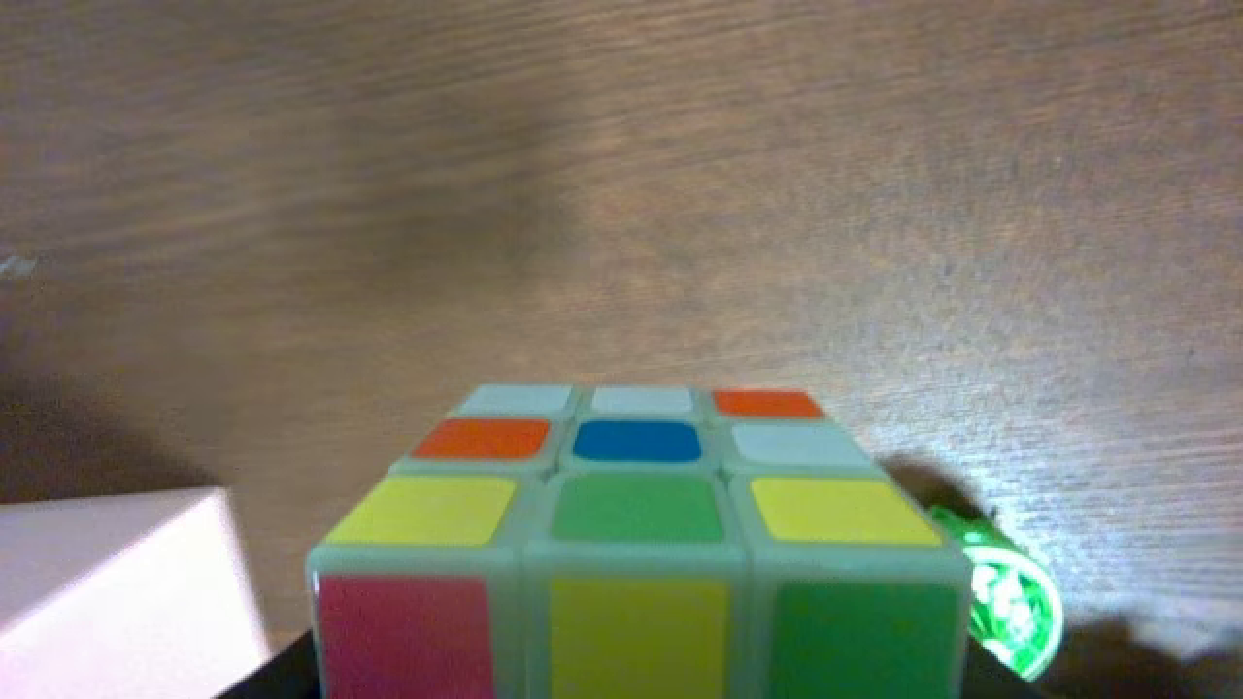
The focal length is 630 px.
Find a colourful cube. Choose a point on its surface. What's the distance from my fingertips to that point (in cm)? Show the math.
Where the fingertips would meet: at (614, 578), depth ≈ 9.5 cm
Colourful cube: at (861, 573), depth ≈ 5.5 cm
Forward = object depth − fingertip depth = 5.5 − 9.5 = -4.0 cm
Right of the fingertips ≈ 2.2 cm
Down from the fingertips ≈ -1.5 cm
Distance = √(forward² + right² + down²) = √((-4.0)² + 2.2² + (-1.5)²) = 4.8 cm
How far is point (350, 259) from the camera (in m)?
0.19
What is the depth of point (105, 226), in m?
0.19
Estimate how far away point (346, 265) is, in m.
0.19
